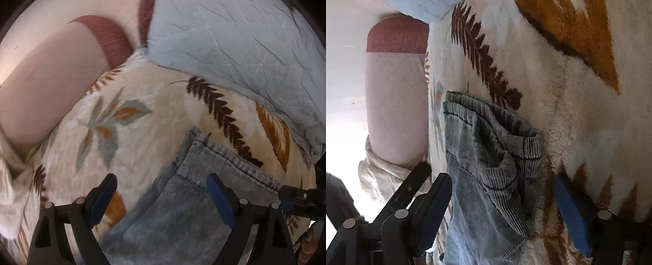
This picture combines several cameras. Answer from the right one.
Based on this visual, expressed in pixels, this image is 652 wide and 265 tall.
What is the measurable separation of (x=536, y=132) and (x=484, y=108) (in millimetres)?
64

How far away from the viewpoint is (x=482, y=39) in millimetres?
175

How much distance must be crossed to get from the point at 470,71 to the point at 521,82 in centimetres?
9.5

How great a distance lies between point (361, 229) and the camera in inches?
2.70

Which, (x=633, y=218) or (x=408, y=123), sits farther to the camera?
(x=408, y=123)

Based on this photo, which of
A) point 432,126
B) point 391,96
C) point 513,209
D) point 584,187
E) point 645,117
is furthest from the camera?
point 391,96

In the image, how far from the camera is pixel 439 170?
15.51 inches

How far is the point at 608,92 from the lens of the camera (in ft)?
0.248

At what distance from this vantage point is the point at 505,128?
0.471ft

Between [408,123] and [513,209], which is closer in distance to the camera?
[513,209]

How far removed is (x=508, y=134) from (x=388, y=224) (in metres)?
0.096

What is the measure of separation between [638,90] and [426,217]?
110 millimetres

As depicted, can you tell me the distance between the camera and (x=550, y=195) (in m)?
0.117

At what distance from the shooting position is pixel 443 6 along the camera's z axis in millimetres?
260

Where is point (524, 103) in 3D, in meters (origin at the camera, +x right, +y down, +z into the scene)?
(0.024, -0.020, 0.129)

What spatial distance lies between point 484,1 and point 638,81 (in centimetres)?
16.7

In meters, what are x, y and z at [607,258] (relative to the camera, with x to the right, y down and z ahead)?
(0.040, 0.044, 0.046)

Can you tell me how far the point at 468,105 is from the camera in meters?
0.198

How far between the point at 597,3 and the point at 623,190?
9.3 cm

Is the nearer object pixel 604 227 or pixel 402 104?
pixel 604 227

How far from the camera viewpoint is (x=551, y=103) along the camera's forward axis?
105 mm

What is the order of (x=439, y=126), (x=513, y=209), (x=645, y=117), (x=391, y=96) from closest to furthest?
(x=645, y=117) → (x=513, y=209) → (x=439, y=126) → (x=391, y=96)

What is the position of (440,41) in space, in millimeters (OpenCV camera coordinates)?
(-90, -165, 316)
